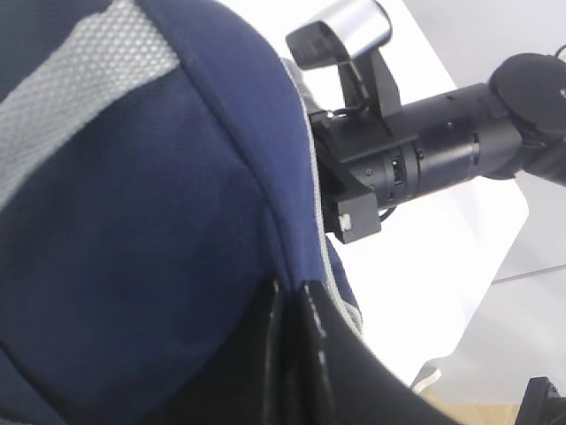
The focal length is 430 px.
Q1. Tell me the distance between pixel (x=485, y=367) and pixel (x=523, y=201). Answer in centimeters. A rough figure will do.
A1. 57 centimeters

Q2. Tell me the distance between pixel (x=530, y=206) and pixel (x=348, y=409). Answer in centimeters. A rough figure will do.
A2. 89 centimeters

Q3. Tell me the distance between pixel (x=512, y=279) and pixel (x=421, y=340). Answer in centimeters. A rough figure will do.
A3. 58 centimeters

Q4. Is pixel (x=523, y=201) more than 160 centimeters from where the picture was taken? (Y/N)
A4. N

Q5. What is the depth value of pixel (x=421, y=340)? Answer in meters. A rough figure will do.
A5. 0.47 meters

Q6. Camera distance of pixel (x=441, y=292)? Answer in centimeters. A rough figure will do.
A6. 52 centimeters

